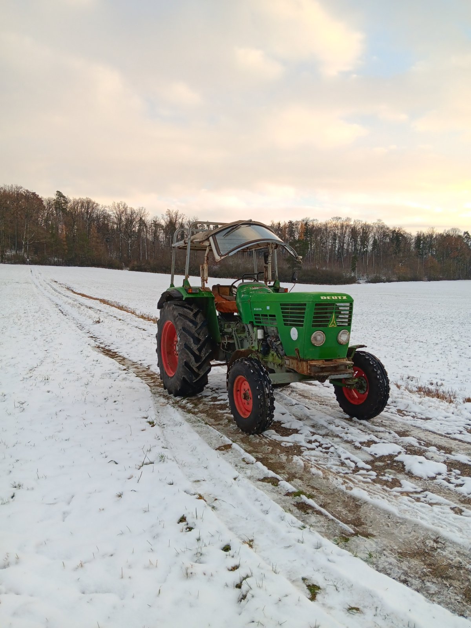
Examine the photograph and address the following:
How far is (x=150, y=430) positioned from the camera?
14.0 ft

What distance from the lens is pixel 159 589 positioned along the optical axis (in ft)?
6.84

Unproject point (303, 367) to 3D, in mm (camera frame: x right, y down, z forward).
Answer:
(733, 577, 4070)

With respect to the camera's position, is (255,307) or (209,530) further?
(255,307)

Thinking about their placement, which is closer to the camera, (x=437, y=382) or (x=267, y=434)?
(x=267, y=434)

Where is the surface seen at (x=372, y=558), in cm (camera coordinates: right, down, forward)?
(85, 152, 236)

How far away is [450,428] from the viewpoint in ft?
14.5

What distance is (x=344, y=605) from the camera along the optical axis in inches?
78.5

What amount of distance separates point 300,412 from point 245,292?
1.70m

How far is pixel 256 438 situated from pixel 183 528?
62.7 inches

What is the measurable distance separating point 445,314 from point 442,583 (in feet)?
65.5

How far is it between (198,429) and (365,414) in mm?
1974

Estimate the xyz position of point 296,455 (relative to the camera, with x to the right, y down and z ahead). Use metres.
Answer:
(0.60, 1.38, 3.72)

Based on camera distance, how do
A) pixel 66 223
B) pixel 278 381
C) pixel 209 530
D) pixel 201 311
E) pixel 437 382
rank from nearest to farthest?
1. pixel 209 530
2. pixel 278 381
3. pixel 201 311
4. pixel 437 382
5. pixel 66 223

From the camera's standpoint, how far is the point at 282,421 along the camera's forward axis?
14.9ft

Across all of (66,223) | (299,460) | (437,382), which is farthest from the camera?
(66,223)

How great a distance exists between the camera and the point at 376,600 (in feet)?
6.63

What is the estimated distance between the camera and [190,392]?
540 cm

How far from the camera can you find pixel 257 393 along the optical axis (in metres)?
3.93

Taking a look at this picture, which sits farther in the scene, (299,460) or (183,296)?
(183,296)

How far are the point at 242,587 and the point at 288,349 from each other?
8.35 feet

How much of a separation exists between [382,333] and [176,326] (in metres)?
9.12

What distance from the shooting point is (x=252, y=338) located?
16.1 ft
